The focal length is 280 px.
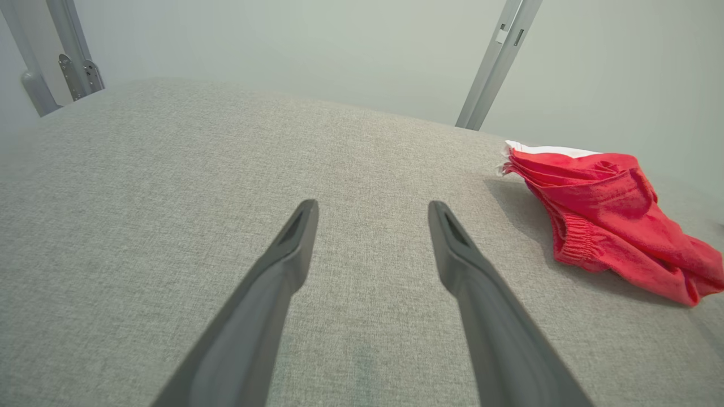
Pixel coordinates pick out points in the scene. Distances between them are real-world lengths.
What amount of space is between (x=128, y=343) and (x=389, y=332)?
0.141 m

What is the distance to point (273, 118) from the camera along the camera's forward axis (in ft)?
1.084

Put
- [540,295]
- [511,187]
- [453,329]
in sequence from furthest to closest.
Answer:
[511,187]
[540,295]
[453,329]

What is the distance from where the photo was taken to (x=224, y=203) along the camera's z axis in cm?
21.1

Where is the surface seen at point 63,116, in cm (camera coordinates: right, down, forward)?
(-33.1, -8.2, 28.1)

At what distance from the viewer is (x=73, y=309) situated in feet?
0.458

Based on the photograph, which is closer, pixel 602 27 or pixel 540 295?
pixel 540 295

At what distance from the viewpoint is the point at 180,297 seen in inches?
6.13

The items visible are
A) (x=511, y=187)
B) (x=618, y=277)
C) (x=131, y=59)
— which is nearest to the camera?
(x=618, y=277)

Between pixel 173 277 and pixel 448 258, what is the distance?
0.167 m

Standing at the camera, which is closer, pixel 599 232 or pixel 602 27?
pixel 599 232

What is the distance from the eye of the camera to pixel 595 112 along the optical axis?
703mm

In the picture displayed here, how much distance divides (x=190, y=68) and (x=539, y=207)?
82.3 centimetres

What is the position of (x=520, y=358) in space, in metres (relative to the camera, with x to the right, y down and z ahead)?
(0.032, 0.034, 0.054)

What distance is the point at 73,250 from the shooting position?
163mm

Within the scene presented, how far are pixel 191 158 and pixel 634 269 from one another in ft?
1.241

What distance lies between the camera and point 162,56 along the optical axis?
67.5cm

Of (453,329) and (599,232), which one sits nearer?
(453,329)

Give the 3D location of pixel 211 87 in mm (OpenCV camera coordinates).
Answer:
(-214, -146, 378)

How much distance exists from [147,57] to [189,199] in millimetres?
722

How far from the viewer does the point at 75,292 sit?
14.6 cm

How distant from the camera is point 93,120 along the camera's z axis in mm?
277

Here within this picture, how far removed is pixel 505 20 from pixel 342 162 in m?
0.578
